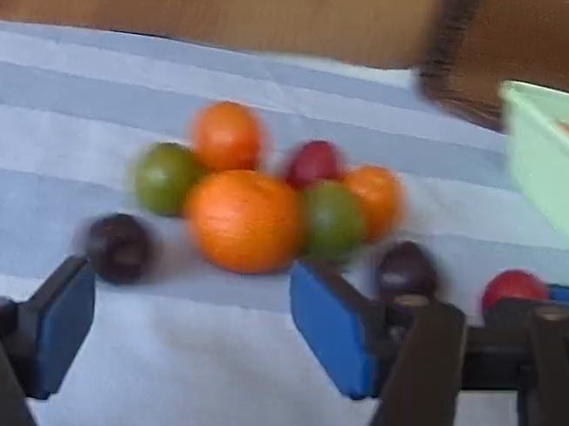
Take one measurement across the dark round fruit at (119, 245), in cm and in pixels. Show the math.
Physical size: about 2.4 cm
Endpoints: (102, 217), (139, 279)
Size in the image = sqrt((139 - 102)^2 + (279 - 217)^2) = 72 px
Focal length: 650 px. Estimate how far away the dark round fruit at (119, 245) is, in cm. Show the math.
Distance from the camera = focal length * physical size / size in the image = 650 * 2.4 / 72 = 21.7 cm
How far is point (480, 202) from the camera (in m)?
0.338
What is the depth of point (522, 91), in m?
0.393
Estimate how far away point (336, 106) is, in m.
0.436
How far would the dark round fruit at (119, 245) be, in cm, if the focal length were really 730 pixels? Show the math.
Distance from the camera = focal length * physical size / size in the image = 730 * 2.4 / 72 = 24.3 cm
